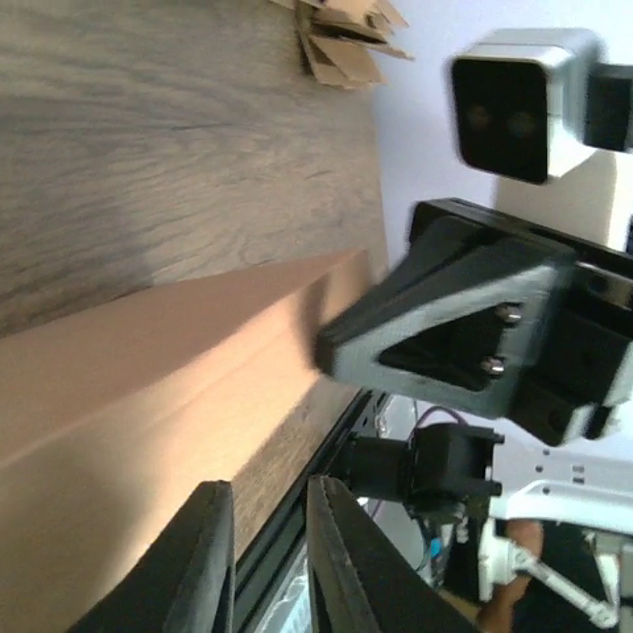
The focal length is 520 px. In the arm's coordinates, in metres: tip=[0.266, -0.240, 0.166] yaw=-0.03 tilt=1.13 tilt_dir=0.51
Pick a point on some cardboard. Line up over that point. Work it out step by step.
Cardboard: pixel (56, 442)
Going straight down, the gripper lands at: (159, 490)
Offset right in the image ≈ -0.025 m
Offset up in the image ≈ 0.014 m
Image right, in the arm's axes = (cos(yaw), sin(yaw)) = (cos(-0.03), sin(-0.03)) = (1.000, -0.030)
Image up, in the arm's axes = (-sin(yaw), cos(yaw)) = (0.030, 1.000)
Move = offset right × image right + offset up × image up = -0.025 × (1.000, -0.030) + 0.014 × (0.030, 1.000) = (-0.025, 0.015) m
New position = tip + move = (0.266, -0.240) + (-0.025, 0.015) = (0.241, -0.225) m
Length of the move = √((-0.025)² + 0.015²) = 0.029 m
Lined up to begin with (within 0.02 m)? 0.029 ≥ 0.02, so no
